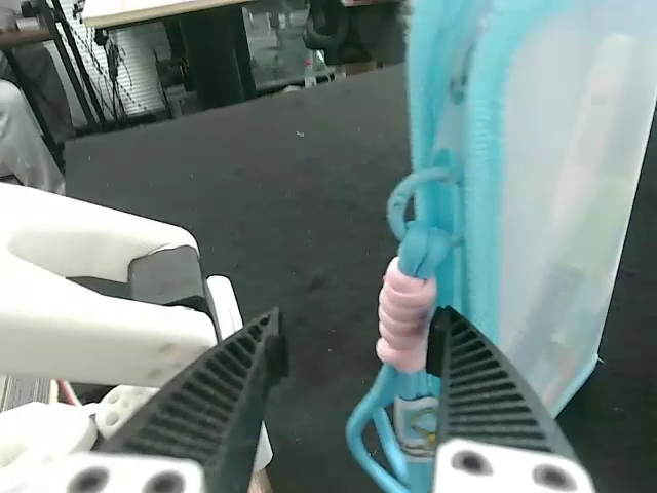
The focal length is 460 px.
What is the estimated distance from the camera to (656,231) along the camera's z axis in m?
0.315

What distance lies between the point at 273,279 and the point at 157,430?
0.246 meters

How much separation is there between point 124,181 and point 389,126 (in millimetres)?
281

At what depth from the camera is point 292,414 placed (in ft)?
0.826

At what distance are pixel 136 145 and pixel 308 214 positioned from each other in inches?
10.52

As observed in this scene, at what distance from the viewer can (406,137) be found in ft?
1.546

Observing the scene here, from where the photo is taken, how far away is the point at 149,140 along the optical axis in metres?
0.545

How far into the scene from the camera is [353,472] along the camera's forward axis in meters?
0.223

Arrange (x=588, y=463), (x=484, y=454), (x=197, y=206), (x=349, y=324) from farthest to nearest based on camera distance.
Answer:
(x=197, y=206) > (x=349, y=324) > (x=588, y=463) > (x=484, y=454)

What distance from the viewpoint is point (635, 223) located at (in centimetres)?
32.4

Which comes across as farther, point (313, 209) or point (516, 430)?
point (313, 209)

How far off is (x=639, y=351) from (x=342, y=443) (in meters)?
0.166

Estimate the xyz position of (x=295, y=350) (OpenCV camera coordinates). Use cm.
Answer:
(-1.7, 6.7, 28.5)

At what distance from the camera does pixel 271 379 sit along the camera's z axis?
0.119 m

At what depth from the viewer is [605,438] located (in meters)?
0.219

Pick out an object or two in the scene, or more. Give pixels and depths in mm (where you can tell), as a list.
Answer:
- pink bead (400, 321): 126 mm
- pouch wall (559, 205)

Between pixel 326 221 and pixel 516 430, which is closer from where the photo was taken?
pixel 516 430

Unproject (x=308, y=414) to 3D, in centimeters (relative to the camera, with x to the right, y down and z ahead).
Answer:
(-0.8, 9.3, 25.0)
